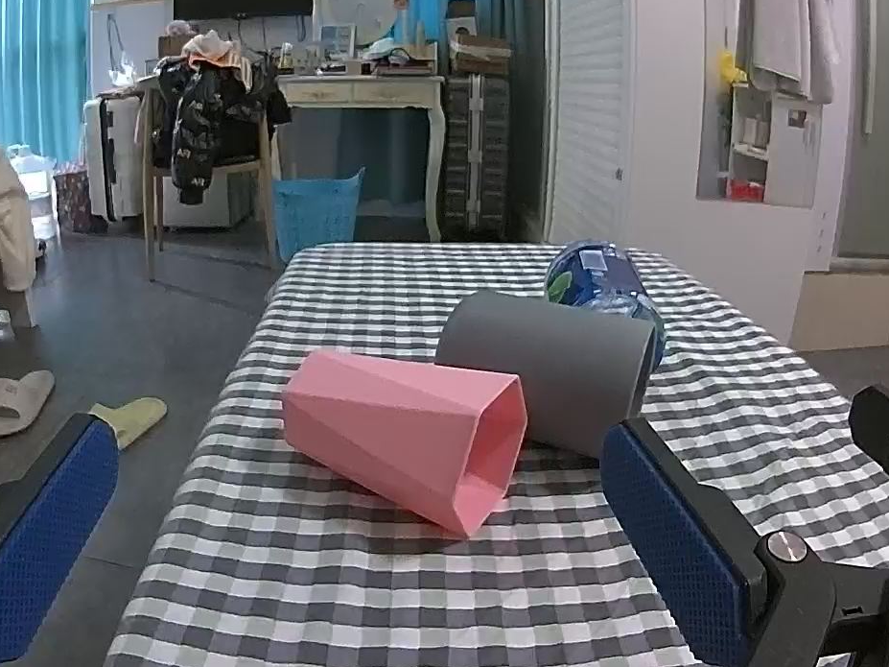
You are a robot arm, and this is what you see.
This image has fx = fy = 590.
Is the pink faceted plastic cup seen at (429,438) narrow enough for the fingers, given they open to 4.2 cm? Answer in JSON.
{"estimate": false}

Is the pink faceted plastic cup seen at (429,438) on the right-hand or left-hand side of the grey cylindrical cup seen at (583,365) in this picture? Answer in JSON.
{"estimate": "left"}

